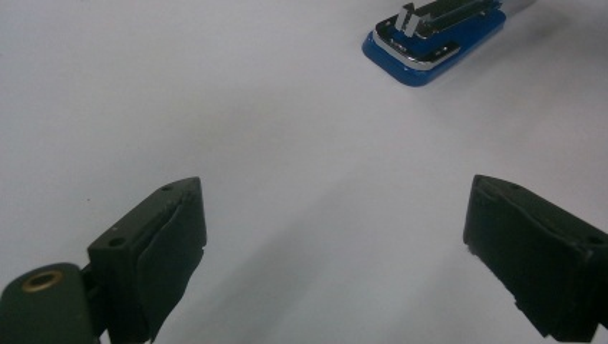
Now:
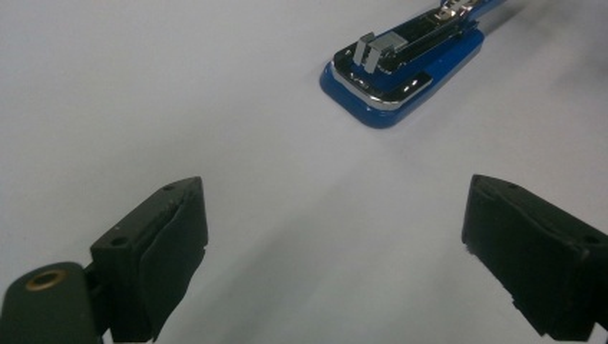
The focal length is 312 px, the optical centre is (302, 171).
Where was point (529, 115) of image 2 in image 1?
[545, 82]
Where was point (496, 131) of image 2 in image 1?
[515, 93]
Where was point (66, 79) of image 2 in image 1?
[154, 37]
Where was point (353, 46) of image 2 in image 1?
[393, 18]
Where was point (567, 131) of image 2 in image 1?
[578, 96]
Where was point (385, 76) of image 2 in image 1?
[420, 41]
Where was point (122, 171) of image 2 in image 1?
[206, 106]
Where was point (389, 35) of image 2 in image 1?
[426, 6]
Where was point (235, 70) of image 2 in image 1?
[291, 36]
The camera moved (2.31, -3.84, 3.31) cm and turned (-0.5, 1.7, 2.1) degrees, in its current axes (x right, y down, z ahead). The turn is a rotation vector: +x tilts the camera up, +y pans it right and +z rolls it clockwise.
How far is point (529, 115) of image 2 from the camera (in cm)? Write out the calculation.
In image 1: (545, 82)
Lens distortion: small
Corrected for the turn = (545, 82) rotated by (0.5, -1.7, -2.1) degrees = (528, 73)
Disparity in y = 73 - 115 = -42 px
Pixels from centre = 73 - 171 = -98 px
Depth = (focal length * move down - pixels from centre * move ahead) / disparity = (312 * (-3.84) - (-98) * 3.31) / (-42) = (-1198.08 - (-324.38)) / (-42) = -873.7 / (-42) = 20.8 cm
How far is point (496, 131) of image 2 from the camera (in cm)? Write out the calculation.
In image 1: (515, 93)
Lens distortion: small
Corrected for the turn = (515, 93) rotated by (0.5, -1.7, -2.1) degrees = (499, 84)
Disparity in y = 84 - 131 = -47 px
Pixels from centre = 84 - 171 = -87 px
Depth = (focal length * move down - pixels from centre * move ahead) / disparity = (312 * (-3.84) - (-87) * 3.31) / (-47) = (-1198.08 - (-287.97)) / (-47) = -910.11 / (-47) = 19.4 cm
